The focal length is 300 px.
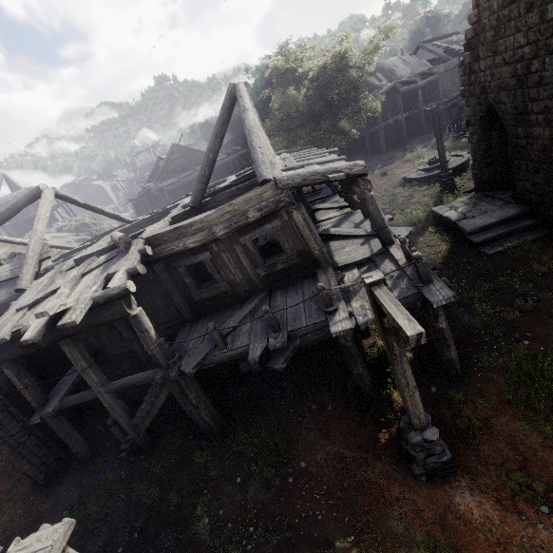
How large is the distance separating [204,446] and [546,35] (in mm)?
15561

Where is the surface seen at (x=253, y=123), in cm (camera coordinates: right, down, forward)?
(-76, -488, 966)

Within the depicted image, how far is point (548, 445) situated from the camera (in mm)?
6203

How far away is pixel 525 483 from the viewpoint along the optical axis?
5.82 m

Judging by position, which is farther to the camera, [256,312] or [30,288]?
[30,288]

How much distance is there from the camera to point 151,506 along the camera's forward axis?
7985mm

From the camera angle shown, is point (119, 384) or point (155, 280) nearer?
point (119, 384)

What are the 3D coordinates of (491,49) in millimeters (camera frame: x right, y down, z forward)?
(7775, -8228, 11230)

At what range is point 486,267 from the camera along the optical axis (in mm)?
11553

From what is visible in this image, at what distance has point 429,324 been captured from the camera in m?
7.53

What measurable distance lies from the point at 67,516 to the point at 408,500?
924 centimetres

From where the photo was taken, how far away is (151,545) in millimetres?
7073

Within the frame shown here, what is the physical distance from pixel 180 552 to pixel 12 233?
42.3m

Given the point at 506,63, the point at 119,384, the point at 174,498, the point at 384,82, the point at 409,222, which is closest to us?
the point at 174,498

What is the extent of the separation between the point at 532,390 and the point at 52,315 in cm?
1139

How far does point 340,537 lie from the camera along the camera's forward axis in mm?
6170

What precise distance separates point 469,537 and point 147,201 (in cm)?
4726

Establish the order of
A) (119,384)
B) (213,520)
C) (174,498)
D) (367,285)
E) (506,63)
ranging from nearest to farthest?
(367,285) < (213,520) < (174,498) < (119,384) < (506,63)

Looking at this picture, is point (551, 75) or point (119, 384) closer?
point (119, 384)

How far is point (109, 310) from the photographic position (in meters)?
7.70

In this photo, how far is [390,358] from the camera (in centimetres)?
533

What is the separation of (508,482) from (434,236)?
417 inches

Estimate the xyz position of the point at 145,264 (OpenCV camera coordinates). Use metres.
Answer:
(-4.17, -0.39, 9.52)
